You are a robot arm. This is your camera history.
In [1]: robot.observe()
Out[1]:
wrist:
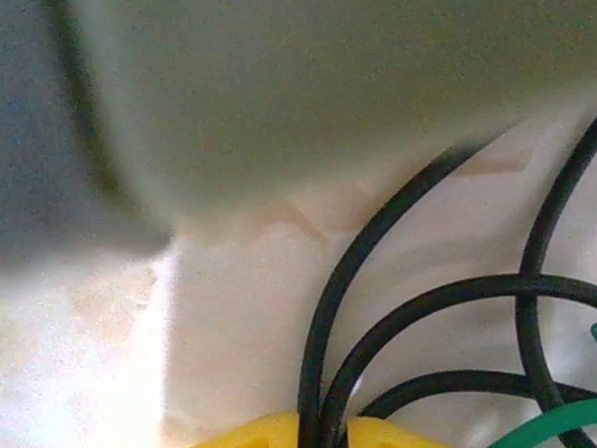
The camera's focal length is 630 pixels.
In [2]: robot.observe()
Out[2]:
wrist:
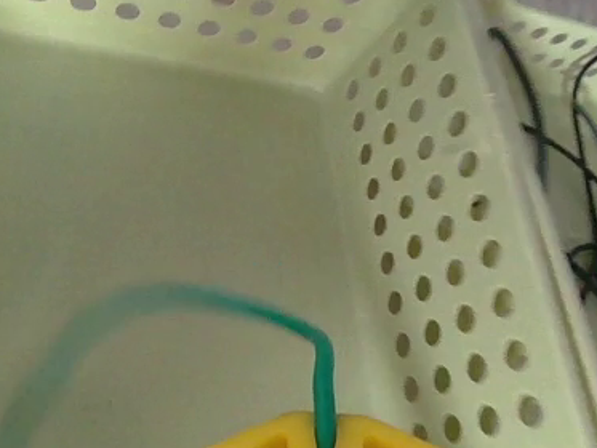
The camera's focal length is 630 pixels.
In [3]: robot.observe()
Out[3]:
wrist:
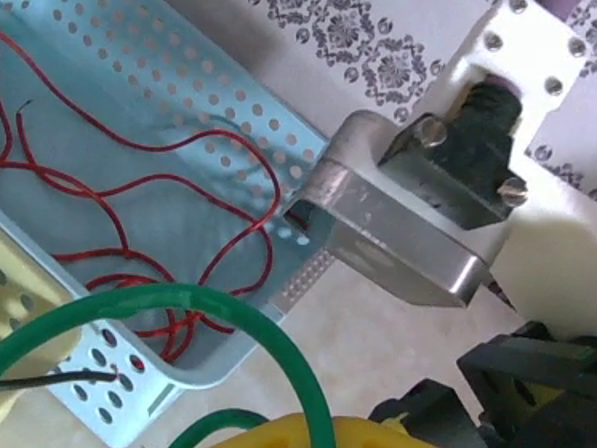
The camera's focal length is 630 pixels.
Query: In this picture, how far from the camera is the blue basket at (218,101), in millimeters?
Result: 417mm
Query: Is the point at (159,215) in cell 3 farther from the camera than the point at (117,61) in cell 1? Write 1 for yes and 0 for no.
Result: 1
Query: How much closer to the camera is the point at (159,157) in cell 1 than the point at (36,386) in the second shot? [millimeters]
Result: 81mm
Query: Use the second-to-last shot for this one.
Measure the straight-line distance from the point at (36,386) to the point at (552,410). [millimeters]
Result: 139mm
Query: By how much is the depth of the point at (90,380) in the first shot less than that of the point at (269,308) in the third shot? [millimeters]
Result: 185mm
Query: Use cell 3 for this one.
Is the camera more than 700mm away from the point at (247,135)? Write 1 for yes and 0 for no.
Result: 0
